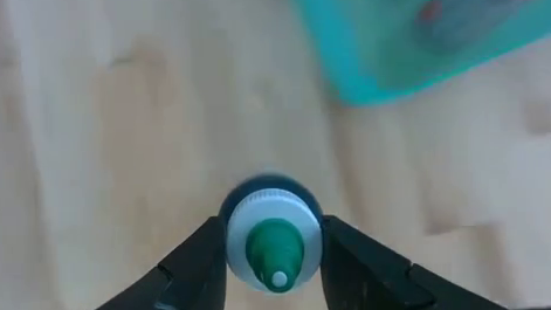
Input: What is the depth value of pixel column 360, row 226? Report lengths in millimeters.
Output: 230 millimetres
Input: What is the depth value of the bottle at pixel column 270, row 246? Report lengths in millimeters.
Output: 93 millimetres
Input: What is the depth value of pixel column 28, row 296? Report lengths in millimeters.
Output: 210 millimetres
